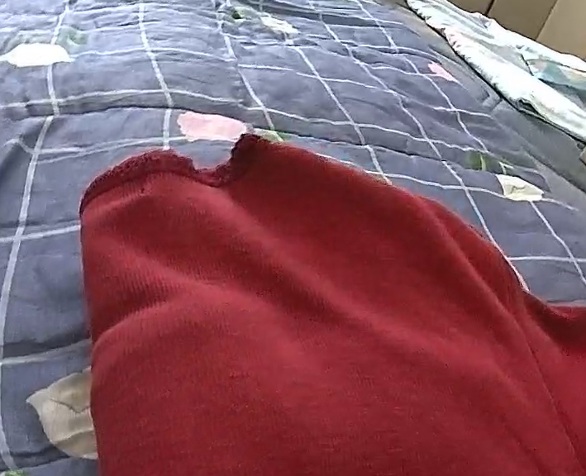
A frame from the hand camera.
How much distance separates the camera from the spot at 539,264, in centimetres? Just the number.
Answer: 37.2
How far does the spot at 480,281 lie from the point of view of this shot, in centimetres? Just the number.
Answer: 24.1
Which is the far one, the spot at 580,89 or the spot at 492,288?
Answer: spot at 580,89
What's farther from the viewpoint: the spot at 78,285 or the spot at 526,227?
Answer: spot at 526,227
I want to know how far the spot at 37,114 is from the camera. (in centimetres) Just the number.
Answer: 32.9
